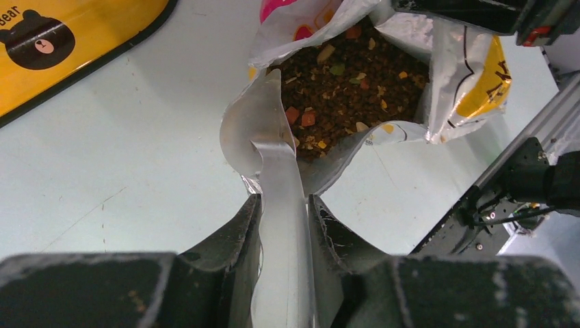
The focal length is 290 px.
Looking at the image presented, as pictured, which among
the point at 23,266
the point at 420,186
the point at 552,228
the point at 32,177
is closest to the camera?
the point at 23,266

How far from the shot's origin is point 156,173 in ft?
1.042

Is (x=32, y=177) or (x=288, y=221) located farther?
(x=32, y=177)

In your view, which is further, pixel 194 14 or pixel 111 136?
pixel 194 14

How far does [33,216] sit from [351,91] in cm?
34.1

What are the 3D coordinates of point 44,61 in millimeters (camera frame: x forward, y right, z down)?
(263, -224, -94)

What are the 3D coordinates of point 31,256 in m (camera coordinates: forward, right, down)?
(0.034, -0.031, 0.011)

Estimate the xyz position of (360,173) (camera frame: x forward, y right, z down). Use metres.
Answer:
(0.410, 0.096, 0.012)

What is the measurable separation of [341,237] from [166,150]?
0.281m

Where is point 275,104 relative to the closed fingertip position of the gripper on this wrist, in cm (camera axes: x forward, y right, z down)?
(3.2, -0.8, -5.5)

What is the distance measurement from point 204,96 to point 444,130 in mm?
251

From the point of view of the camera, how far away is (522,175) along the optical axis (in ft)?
1.546

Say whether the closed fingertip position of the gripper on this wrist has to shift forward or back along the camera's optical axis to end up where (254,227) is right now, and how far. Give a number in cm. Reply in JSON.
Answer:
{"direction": "back", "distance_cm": 4.8}

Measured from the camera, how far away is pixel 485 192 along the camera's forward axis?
1.591 ft

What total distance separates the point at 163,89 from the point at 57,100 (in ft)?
0.324

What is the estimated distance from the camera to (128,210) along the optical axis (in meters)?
0.307

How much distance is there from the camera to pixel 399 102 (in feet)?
1.058

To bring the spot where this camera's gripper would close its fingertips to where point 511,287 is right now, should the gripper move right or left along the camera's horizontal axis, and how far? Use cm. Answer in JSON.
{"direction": "right", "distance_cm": 2.6}

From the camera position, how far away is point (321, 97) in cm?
31.4

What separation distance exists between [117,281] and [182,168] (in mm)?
312

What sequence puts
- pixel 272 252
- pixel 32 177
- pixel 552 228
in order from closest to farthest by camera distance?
pixel 272 252, pixel 32 177, pixel 552 228

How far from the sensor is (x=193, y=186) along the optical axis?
33.1 cm

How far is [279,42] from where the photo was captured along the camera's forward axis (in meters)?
0.212

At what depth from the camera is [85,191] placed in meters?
0.294

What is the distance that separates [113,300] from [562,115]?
786mm

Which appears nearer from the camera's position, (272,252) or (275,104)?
(272,252)

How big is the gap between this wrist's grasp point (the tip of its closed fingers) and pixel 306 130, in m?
0.166
